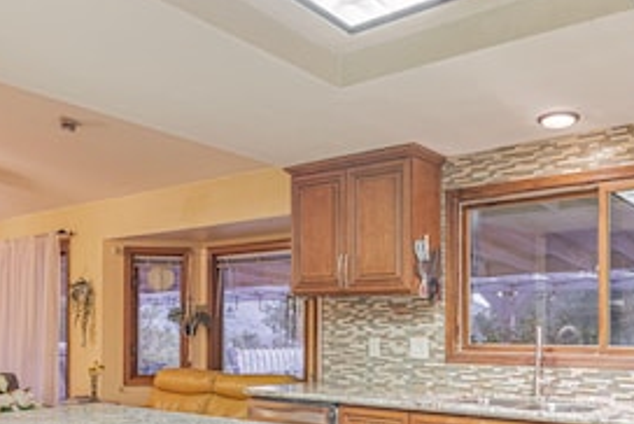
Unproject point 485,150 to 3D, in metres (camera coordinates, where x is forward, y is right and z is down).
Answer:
(3.46, 0.92, -0.32)

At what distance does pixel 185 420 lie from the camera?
92.6 inches

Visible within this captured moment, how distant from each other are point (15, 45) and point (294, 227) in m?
1.72

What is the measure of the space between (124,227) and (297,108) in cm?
325

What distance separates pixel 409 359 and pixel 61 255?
3.95 m

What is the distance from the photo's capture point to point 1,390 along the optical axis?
4.44 metres

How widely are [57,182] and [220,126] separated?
2865 millimetres

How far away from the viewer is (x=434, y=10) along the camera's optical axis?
2314 millimetres

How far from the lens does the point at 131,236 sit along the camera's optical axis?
5803mm

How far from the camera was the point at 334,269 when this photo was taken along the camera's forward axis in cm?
364

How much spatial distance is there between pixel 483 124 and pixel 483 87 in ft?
1.48

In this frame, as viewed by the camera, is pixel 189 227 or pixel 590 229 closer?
pixel 590 229

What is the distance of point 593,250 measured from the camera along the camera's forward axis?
10.1ft

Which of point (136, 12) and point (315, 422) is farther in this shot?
point (315, 422)

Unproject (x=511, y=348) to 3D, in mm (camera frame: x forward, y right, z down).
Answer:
(3226, 1035, 720)

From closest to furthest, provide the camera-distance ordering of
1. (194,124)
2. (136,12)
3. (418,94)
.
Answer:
(136,12) < (418,94) < (194,124)

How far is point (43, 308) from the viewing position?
6369mm

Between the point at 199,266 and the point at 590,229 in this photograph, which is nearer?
the point at 590,229

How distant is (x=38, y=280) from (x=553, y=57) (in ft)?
18.0

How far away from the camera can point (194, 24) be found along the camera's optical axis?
2.37m

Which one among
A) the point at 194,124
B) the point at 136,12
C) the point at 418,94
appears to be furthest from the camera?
the point at 194,124

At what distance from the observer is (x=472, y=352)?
335cm

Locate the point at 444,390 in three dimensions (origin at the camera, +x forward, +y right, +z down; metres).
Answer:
(3.37, 0.70, 0.98)
